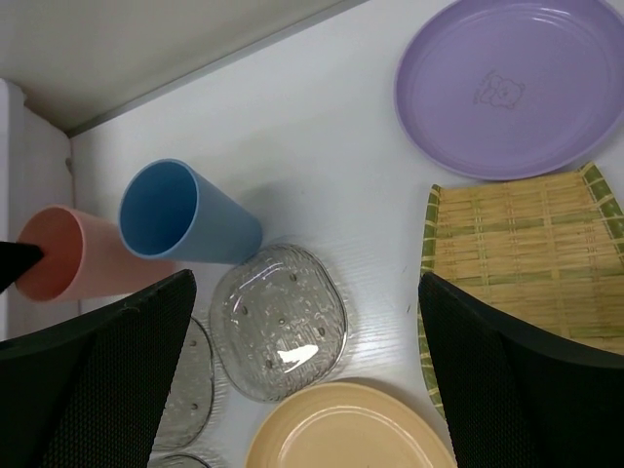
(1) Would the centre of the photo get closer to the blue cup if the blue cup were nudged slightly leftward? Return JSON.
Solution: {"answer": "no"}
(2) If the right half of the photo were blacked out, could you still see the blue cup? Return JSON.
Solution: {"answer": "yes"}
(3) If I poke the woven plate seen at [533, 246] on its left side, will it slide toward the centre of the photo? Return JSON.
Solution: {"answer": "no"}
